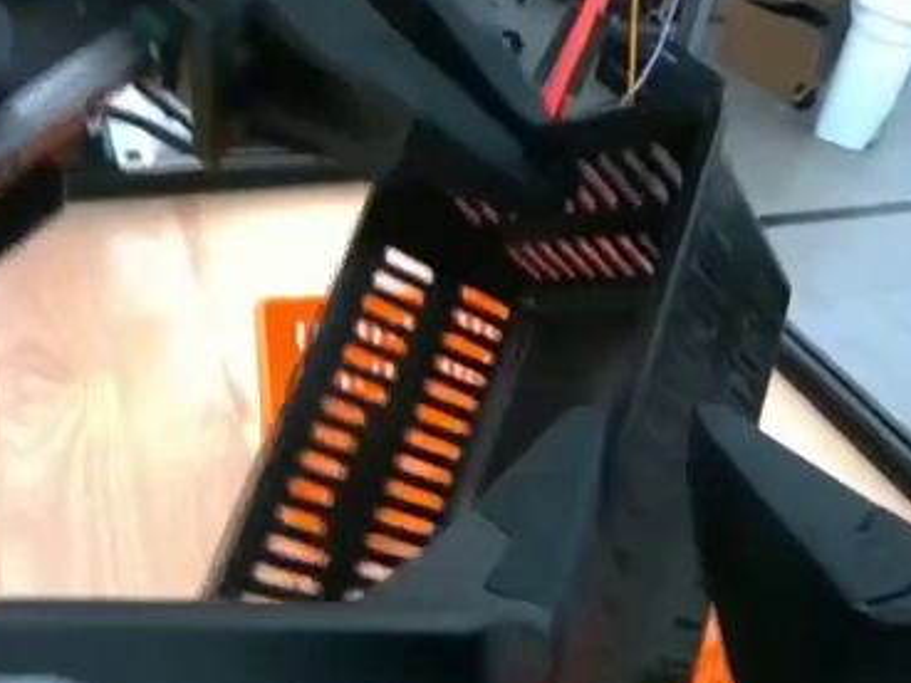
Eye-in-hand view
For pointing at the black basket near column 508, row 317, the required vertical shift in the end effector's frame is down.
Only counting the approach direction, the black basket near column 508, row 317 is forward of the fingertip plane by 9 centimetres.
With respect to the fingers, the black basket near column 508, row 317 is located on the left.
